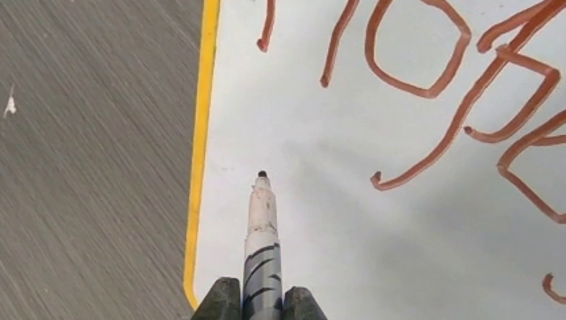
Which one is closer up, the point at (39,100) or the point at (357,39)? the point at (357,39)
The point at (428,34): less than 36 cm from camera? yep
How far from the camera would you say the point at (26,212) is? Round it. roughly 39 cm
